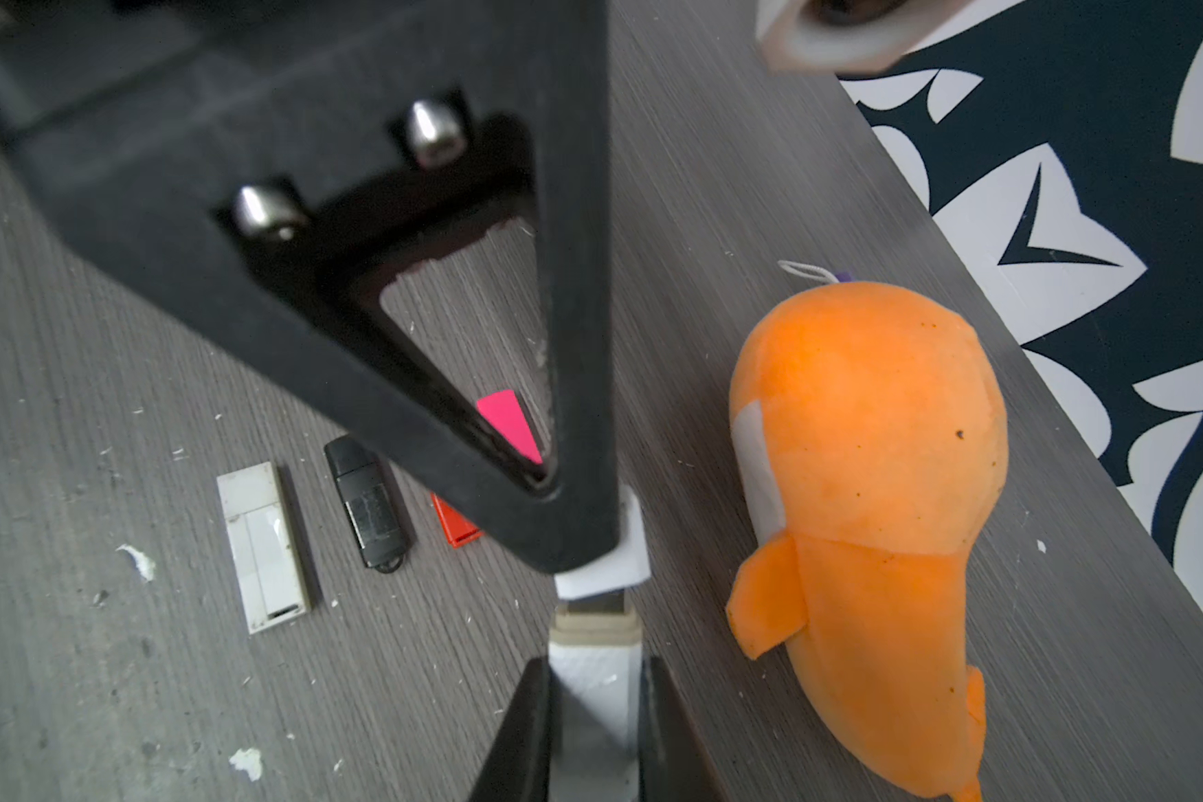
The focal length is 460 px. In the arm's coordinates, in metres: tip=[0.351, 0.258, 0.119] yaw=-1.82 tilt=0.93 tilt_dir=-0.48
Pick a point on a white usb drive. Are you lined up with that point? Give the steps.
White usb drive: pixel (595, 653)
Going straight down, the gripper lands at: (602, 679)
Gap right in the image ≈ -0.004 m
Gap up in the image ≈ 0.005 m
Image right, in the arm's axes = (cos(yaw), sin(yaw)) = (cos(-1.82), sin(-1.82)) = (-0.247, -0.969)
Image up, in the arm's axes = (-sin(yaw), cos(yaw)) = (0.969, -0.247)
Move = gap right × image right + gap up × image up = -0.004 × (-0.247, -0.969) + 0.005 × (0.969, -0.247) = (0.006, 0.003) m
Target = tip + move = (0.351, 0.258) + (0.006, 0.003) = (0.357, 0.261) m
Length of the move = √(0.006² + 0.003²) = 0.007 m
Lined up (within 0.02 m)? 0.007 < 0.02, so yes
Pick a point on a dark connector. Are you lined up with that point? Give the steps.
Dark connector: pixel (593, 605)
Going straight down, the gripper lands at: (602, 679)
Gap right in the image ≈ -0.004 m
Gap up in the image ≈ 0.013 m
Image right, in the arm's axes = (cos(yaw), sin(yaw)) = (cos(-1.82), sin(-1.82)) = (-0.247, -0.969)
Image up, in the arm's axes = (-sin(yaw), cos(yaw)) = (0.969, -0.247)
Move = gap right × image right + gap up × image up = -0.004 × (-0.247, -0.969) + 0.013 × (0.969, -0.247) = (0.014, 0.001) m
Target = tip + move = (0.351, 0.258) + (0.014, 0.001) = (0.365, 0.259) m
Length of the move = √(0.014² + 0.001²) = 0.014 m
Lined up (within 0.02 m)? 0.014 < 0.02, so yes
